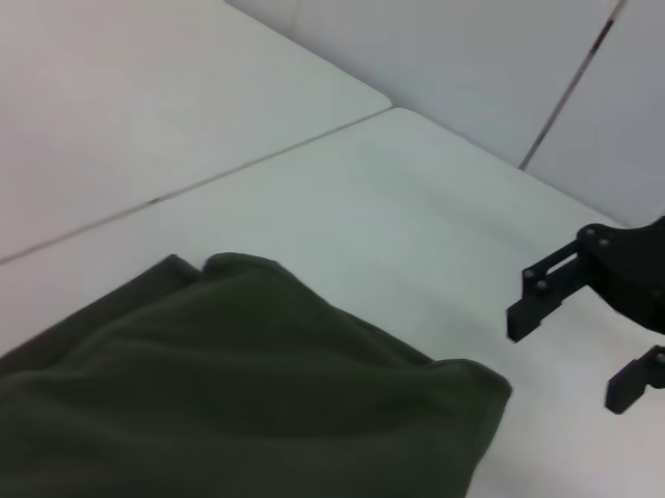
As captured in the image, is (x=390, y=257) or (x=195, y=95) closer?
(x=390, y=257)

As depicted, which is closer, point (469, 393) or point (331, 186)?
point (469, 393)

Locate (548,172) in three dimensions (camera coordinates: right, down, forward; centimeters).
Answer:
(27.4, -9.9, 78.5)

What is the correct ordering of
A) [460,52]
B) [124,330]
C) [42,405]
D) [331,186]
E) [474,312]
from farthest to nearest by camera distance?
1. [460,52]
2. [331,186]
3. [474,312]
4. [124,330]
5. [42,405]

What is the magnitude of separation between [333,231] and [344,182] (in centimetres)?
9.8

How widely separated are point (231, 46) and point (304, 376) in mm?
526

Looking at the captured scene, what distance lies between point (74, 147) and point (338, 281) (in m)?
0.23

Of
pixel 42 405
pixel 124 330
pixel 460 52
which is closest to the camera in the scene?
pixel 42 405

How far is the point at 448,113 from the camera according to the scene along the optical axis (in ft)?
2.69

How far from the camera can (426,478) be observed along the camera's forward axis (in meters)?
0.35

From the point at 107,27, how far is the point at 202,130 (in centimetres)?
20.8

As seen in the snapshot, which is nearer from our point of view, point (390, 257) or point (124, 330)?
point (124, 330)

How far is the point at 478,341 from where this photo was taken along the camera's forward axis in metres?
0.48

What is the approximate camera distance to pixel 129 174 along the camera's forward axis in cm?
49.3

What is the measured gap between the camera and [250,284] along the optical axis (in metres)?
0.44

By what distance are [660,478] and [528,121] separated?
467 mm

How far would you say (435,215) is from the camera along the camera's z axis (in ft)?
2.04

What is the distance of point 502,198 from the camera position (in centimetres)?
71.0

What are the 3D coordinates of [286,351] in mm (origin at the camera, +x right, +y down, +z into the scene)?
(-25, 62, 398)

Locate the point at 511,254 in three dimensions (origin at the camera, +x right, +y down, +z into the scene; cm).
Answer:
(18.0, 0.2, 61.2)

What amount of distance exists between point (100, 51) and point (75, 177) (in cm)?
23.6

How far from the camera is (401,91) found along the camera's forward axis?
83.9 cm

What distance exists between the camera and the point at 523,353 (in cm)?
48.8
